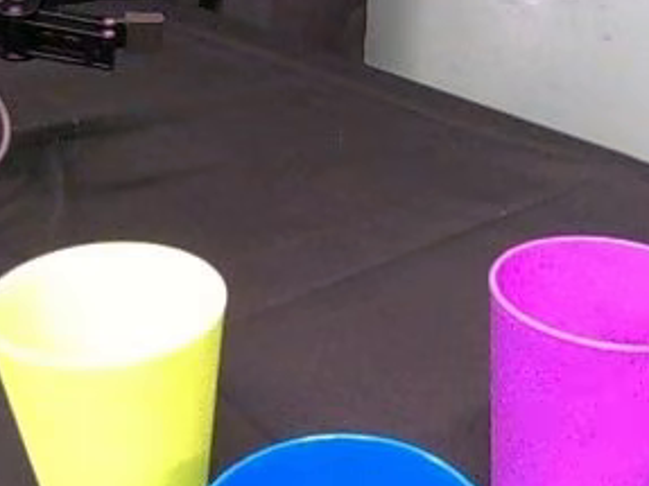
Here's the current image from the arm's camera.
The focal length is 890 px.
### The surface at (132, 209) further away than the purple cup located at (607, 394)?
yes

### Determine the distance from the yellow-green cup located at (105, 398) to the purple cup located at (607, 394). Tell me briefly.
Around 12.2 cm.

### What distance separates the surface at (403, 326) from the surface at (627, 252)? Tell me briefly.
Best guess: 12.6 cm.

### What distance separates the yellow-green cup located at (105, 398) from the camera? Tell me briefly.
Estimated at 20.7 cm.

